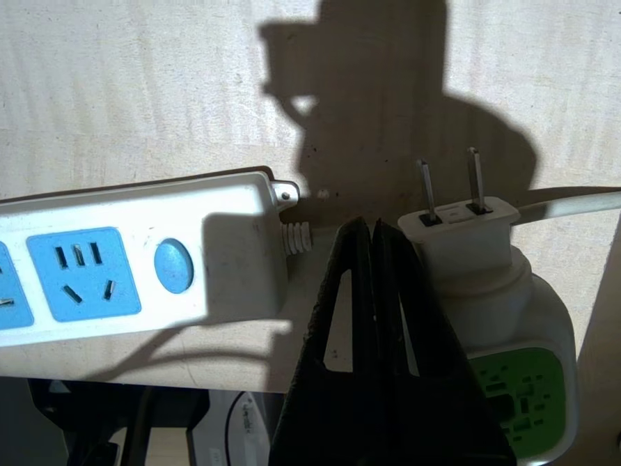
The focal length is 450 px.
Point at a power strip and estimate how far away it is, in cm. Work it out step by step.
Position in the image: (143, 258)
Endpoints: (82, 194), (98, 335)
Size in pixels = √((98 - 82)² + (335 - 194)²) = 142 px
Real size ≈ 5.6 cm
Distance from the camera = focal length · real size / size in pixels = 450 · 5.6 / 142 = 17.7 cm
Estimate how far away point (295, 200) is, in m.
0.184
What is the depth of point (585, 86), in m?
0.172
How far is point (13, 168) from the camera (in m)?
0.182
